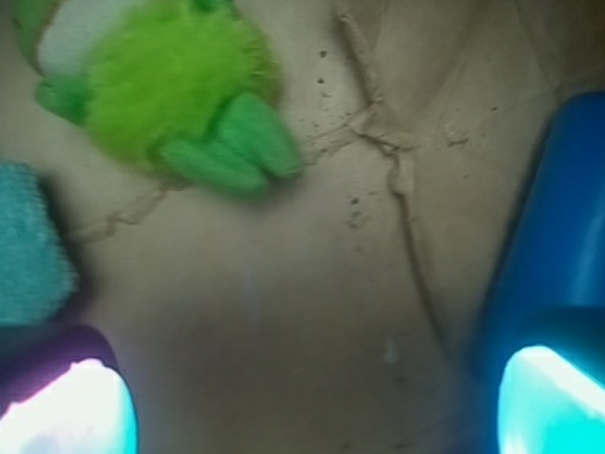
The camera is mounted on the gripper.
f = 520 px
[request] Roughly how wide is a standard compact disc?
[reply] A standard compact disc is about 12 centimetres across.
[request] Ranking the spot at (190, 47) and the spot at (299, 39) by distance from the camera, which comes out farther?
[reply] The spot at (299, 39).
[request] At what distance from the camera does the green plush @ (146, 76) appear? Round it.
[reply] 11cm.
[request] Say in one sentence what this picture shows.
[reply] A green plush toy, a teal textured object and a smooth blue object lie on a creased, tan surface, with the brightly lit gripper tips at the bottom corners.
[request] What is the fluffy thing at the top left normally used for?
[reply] Playing or cuddling
[request] depth from camera for the spot at (339, 422)
Round it.
[reply] 14cm.
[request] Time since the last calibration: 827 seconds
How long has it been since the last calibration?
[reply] It has been 827 seconds since the last calibration.
[request] Quick one: the point @ (590, 218) nearer the lens than the spot at (321, 104)?
[reply] Yes.
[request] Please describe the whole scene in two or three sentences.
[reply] The view looks down on a worn, beige-brown surface with wrinkles and dark specks. A fuzzy green stuffed toy is at the top left, a teal textured item is at the left edge, and a smooth, rounded blue object is on the right. The two gripper tips glow brightly in the lower corners.
